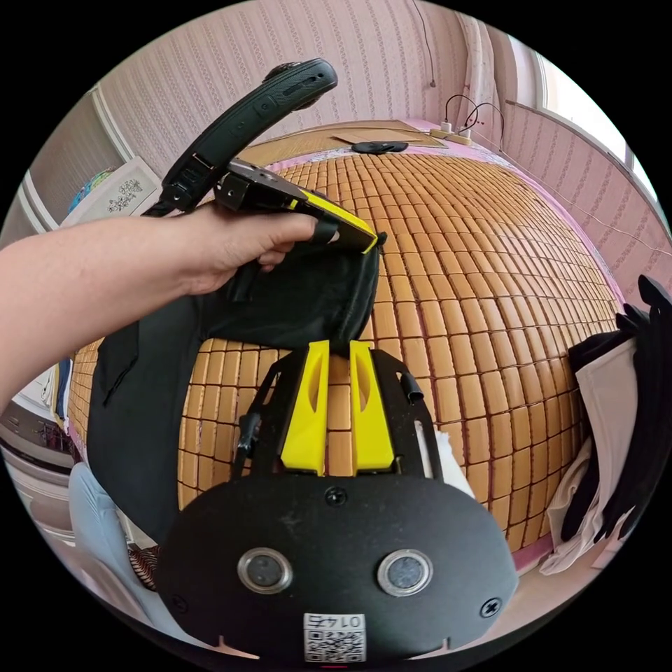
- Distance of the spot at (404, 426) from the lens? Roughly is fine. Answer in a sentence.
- From the viewpoint of this photo, the spot at (404, 426) is 0.07 m away.
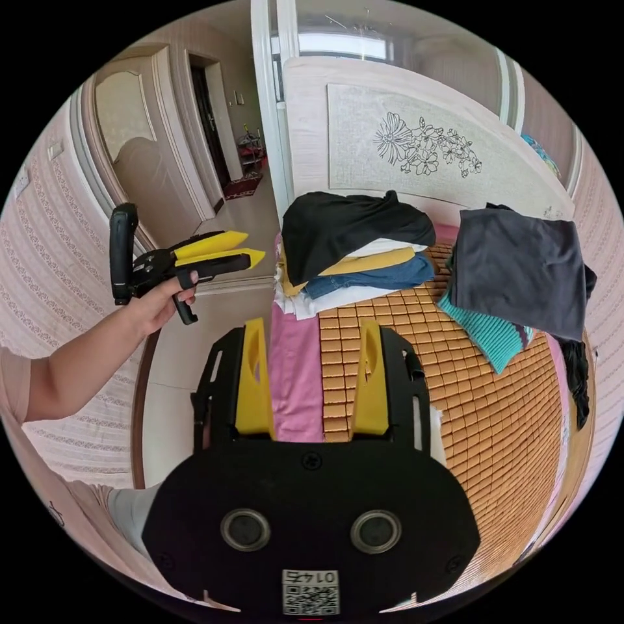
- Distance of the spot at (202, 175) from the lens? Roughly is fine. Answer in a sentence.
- From the viewpoint of this photo, the spot at (202, 175) is 1.21 m away.
